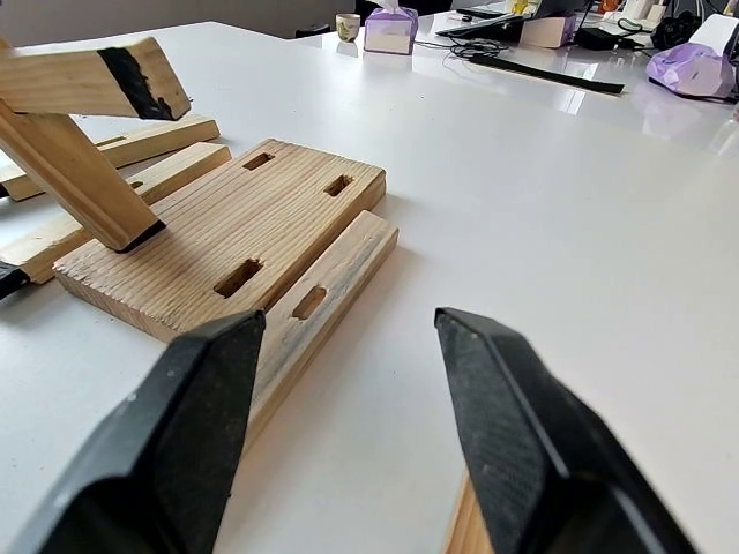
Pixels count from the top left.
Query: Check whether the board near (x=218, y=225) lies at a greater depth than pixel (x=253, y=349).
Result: yes
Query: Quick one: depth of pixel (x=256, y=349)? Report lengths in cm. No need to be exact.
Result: Roughly 10 cm.
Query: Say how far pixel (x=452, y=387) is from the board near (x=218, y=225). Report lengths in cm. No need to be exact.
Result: Best guess: 18 cm.
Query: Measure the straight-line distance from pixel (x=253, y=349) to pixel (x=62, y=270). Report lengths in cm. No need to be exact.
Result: I'd say 16 cm.
